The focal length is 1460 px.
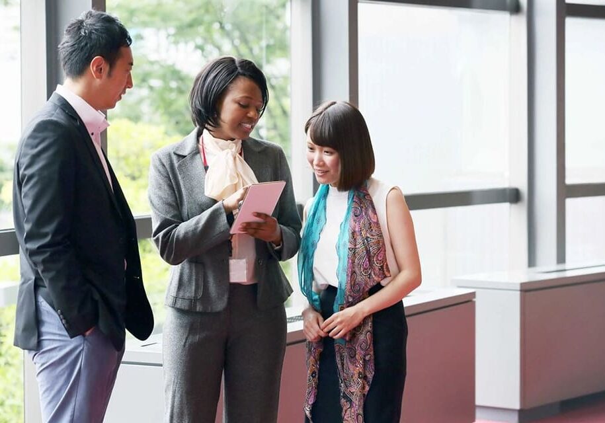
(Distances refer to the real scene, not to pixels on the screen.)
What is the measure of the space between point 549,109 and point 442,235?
53.7 inches

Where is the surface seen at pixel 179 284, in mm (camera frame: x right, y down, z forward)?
(-380, 226, 4523)

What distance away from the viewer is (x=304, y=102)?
334 inches

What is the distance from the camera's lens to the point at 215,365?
4.53 m

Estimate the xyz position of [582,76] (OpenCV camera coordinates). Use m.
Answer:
(2.14, -1.03, 11.21)

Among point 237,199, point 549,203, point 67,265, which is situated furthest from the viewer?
point 549,203

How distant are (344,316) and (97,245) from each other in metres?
1.13

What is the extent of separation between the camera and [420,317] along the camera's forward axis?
7360 mm

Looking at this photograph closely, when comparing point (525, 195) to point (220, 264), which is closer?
point (220, 264)

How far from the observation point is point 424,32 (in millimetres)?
9727

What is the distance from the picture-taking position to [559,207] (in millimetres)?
10650

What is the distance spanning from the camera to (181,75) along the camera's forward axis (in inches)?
292

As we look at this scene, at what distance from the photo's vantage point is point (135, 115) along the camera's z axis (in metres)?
6.95

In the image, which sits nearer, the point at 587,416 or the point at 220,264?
the point at 220,264

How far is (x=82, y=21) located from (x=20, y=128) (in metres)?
2.16

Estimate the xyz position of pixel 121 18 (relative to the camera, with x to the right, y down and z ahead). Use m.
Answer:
(-0.84, -0.89, 6.79)

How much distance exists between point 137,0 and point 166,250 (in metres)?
2.82

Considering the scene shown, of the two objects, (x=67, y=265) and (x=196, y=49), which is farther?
(x=196, y=49)

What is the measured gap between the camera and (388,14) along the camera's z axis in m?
9.29

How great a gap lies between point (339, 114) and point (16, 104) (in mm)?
1838

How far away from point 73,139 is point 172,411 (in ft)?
3.69

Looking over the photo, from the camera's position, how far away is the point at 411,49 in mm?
9584

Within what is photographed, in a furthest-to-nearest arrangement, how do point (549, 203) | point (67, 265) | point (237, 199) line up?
1. point (549, 203)
2. point (237, 199)
3. point (67, 265)
